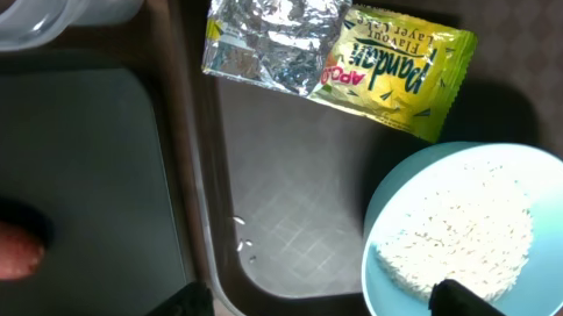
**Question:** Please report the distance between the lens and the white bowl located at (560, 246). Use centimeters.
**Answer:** 18.7 centimeters

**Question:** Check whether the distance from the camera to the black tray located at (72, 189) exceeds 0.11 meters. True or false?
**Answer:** True

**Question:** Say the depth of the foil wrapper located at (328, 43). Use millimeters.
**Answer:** 180 millimeters

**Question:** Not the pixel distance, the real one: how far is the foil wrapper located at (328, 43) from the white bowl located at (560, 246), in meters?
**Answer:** 0.163 meters

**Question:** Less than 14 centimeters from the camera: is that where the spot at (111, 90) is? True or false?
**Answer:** False

